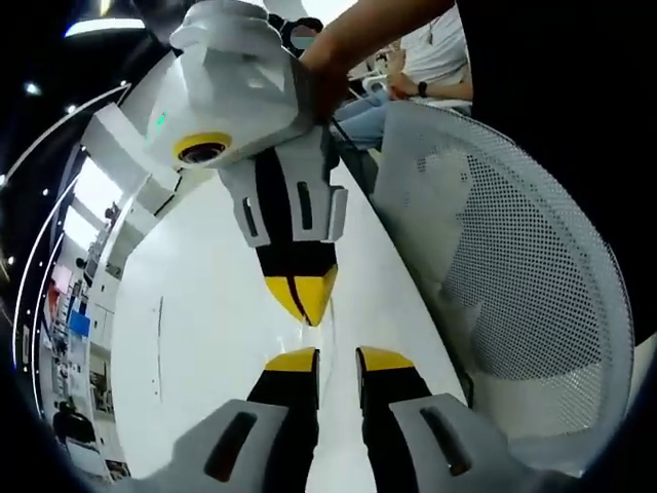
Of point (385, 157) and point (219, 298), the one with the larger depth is point (219, 298).
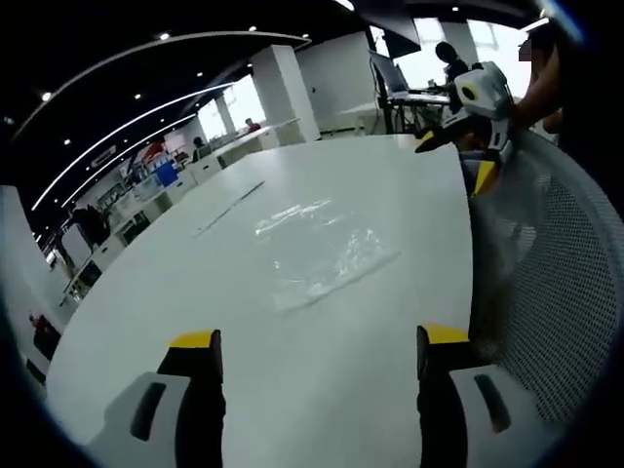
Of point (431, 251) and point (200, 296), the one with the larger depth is point (200, 296).
